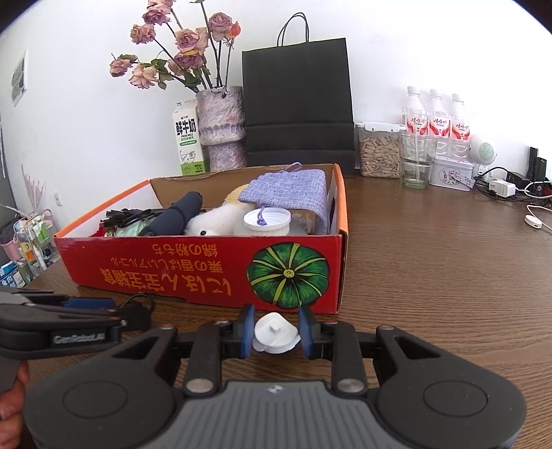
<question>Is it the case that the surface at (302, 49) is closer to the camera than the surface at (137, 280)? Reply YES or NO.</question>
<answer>NO</answer>
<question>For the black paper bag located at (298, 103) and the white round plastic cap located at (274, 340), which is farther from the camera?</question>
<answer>the black paper bag</answer>
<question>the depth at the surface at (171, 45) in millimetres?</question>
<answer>568 mm</answer>
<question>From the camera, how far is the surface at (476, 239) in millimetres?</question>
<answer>268 mm</answer>
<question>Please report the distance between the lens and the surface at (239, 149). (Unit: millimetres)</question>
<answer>624 mm</answer>
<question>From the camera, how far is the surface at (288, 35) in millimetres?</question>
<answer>484 mm</answer>
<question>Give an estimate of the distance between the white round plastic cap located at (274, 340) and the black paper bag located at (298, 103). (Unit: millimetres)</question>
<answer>530 mm</answer>
